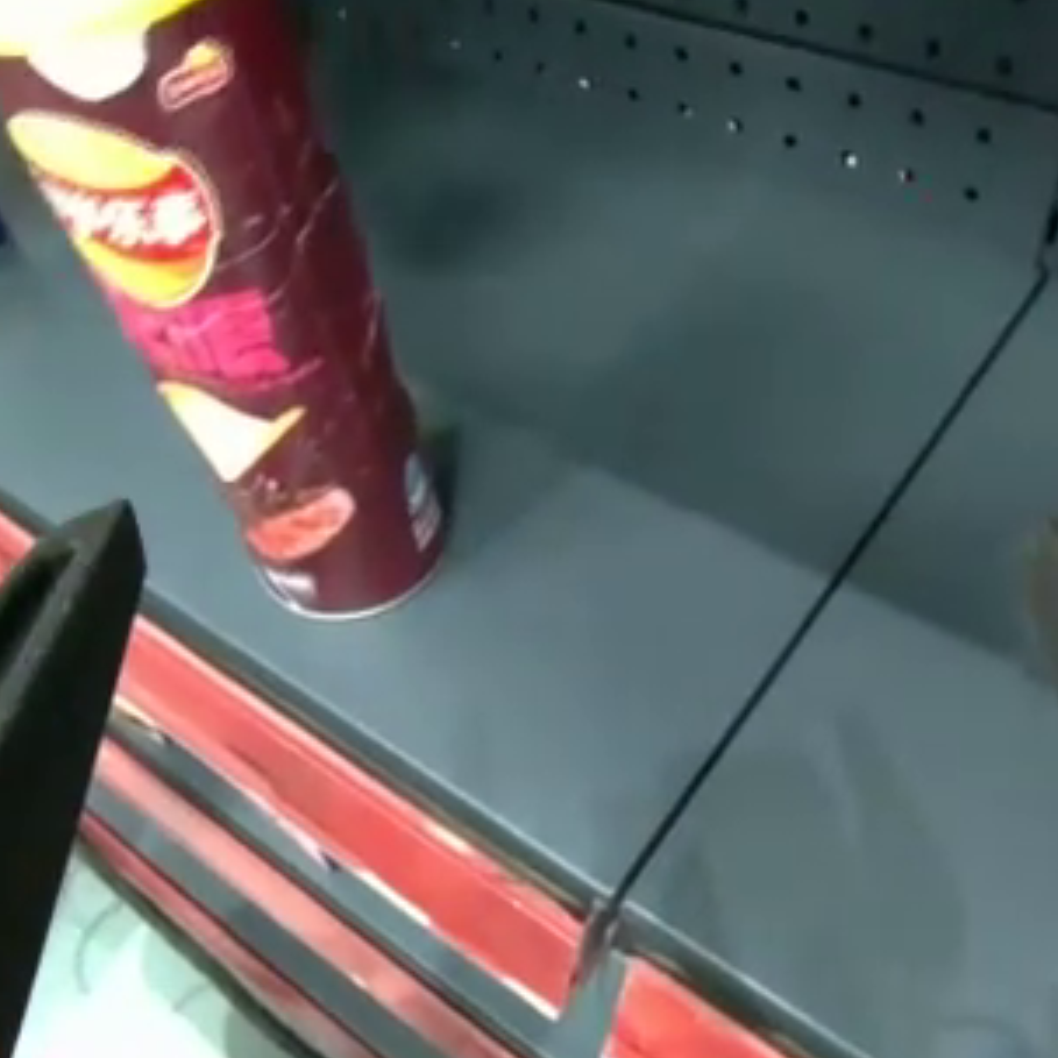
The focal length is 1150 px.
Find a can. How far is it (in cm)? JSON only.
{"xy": [130, 43], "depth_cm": 21.3}
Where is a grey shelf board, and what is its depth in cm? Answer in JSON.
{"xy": [881, 895], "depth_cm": 30.2}
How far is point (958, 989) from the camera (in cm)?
28.6
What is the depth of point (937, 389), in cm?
40.1
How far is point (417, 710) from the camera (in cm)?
35.2
